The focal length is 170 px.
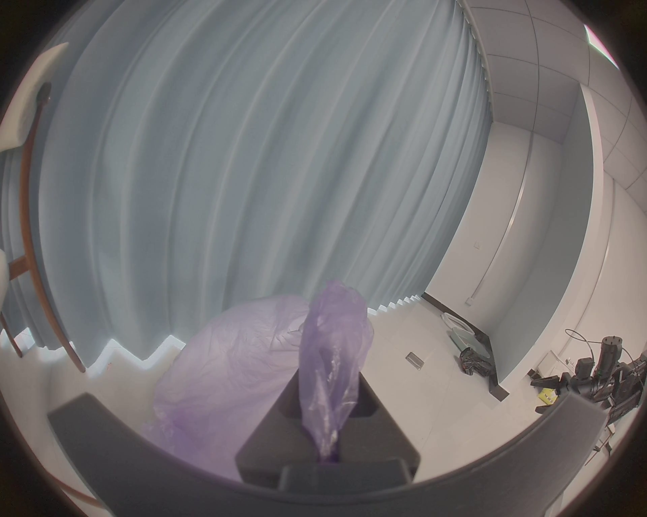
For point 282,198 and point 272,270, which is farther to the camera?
point 272,270

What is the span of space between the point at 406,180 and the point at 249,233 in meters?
0.74

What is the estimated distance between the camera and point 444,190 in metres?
1.09

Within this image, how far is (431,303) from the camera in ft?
6.83

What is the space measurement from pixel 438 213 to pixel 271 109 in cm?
133.6

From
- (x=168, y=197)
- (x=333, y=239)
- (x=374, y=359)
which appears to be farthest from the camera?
(x=374, y=359)

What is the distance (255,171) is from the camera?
415 millimetres

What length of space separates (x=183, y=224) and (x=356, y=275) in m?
0.77

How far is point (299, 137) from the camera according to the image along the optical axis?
38.6 centimetres

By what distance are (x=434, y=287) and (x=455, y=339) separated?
0.89 metres

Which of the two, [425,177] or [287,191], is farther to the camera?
[425,177]

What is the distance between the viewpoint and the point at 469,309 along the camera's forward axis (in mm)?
1766

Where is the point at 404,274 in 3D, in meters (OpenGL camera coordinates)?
(0.650, -0.121, -1.326)

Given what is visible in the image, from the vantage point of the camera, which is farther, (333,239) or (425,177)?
(425,177)

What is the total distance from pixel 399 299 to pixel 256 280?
4.936 ft

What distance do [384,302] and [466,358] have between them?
0.78 metres

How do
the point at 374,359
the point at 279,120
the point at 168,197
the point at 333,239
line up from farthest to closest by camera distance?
the point at 374,359 → the point at 333,239 → the point at 279,120 → the point at 168,197

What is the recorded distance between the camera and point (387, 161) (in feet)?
2.09

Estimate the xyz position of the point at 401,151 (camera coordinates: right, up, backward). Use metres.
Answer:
(0.328, 0.452, -0.626)

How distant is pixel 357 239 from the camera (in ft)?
2.41

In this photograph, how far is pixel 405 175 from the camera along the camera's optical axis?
73.1cm

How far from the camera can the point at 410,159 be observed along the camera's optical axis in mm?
694

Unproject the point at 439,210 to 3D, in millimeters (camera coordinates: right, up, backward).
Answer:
(899, 381, -1180)
